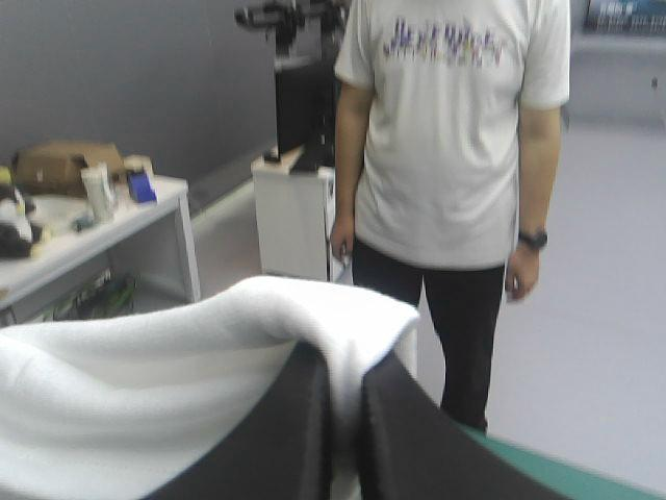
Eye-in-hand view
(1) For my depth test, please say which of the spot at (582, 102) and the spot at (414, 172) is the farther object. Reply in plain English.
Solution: The spot at (582, 102), by depth.
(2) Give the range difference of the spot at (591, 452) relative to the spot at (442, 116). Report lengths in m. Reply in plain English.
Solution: The spot at (591, 452) is 0.7 m farther back.
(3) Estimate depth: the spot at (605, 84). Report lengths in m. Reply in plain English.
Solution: Around 4.5 m.
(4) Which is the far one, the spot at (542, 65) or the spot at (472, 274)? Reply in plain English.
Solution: The spot at (472, 274) is the farther one.
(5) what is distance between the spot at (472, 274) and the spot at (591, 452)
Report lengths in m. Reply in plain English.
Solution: 1.0 m
